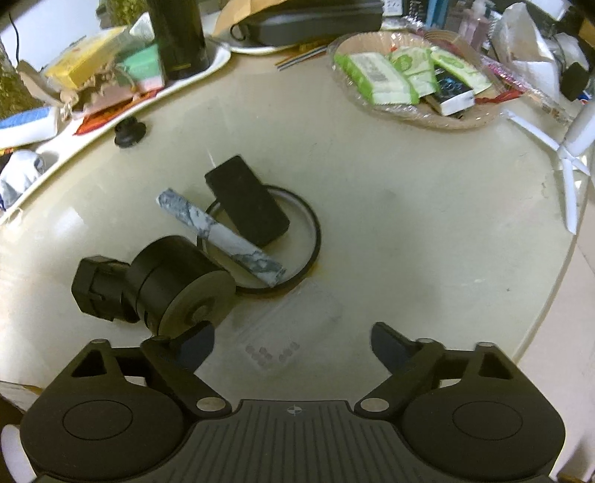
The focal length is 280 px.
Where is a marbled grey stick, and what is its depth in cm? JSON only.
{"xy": [219, 237], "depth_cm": 18.1}
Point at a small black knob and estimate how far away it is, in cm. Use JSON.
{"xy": [128, 131], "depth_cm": 24.4}
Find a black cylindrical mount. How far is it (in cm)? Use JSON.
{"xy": [174, 286], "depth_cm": 12.8}
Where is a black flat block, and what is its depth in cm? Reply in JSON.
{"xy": [247, 200], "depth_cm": 19.0}
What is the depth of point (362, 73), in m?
0.239
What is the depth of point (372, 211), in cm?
21.2
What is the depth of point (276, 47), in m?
0.301
